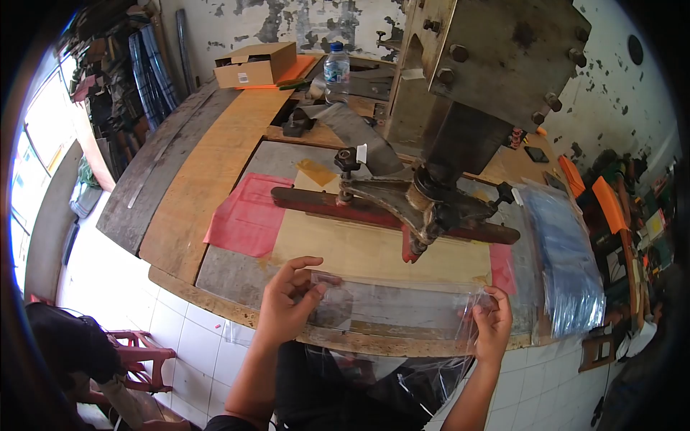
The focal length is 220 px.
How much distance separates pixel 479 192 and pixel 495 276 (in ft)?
0.70

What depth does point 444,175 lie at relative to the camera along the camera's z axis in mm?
239

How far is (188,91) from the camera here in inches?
50.97

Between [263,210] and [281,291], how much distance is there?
20.4 cm

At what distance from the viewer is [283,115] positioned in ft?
2.00

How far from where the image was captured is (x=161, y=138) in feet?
1.75

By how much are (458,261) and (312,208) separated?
0.30 meters

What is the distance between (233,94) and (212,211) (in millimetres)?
570

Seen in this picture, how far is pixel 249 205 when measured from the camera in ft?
1.40

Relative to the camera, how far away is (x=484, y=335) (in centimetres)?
27.6

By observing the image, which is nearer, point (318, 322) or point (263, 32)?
point (318, 322)

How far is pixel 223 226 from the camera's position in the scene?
0.39 m

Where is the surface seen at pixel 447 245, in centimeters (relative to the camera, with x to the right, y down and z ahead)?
(19.4, 6.4, 41.3)

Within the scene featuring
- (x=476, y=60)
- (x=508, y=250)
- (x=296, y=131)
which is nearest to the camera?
(x=476, y=60)

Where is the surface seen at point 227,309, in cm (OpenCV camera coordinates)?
(-21.9, 16.9, 32.0)

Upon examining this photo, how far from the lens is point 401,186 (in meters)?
0.29

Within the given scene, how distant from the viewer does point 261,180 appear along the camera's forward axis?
45.9cm

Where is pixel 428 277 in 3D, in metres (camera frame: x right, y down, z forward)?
(0.143, 0.117, 0.381)

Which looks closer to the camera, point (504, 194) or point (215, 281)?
point (504, 194)

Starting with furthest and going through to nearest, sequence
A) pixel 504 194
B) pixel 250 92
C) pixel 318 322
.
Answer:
pixel 250 92 > pixel 318 322 > pixel 504 194

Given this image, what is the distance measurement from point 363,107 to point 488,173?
0.44 meters

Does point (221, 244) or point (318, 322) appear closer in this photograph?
point (318, 322)

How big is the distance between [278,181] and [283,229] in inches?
4.73
